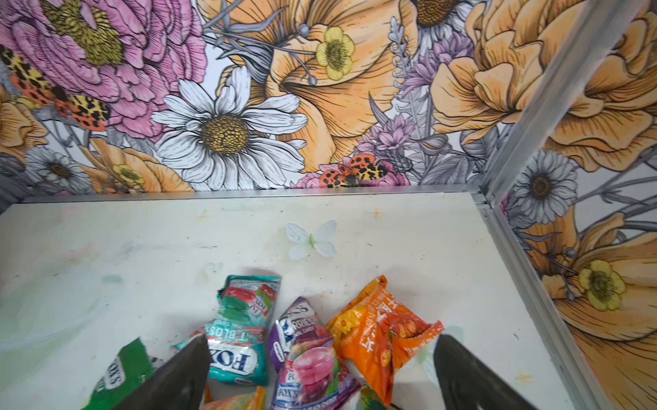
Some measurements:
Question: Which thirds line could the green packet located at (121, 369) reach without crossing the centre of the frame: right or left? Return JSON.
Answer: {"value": "left"}

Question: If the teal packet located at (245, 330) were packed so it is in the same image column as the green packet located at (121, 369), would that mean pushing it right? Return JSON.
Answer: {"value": "no"}

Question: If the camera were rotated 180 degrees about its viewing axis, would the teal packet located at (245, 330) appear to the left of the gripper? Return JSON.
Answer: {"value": "no"}

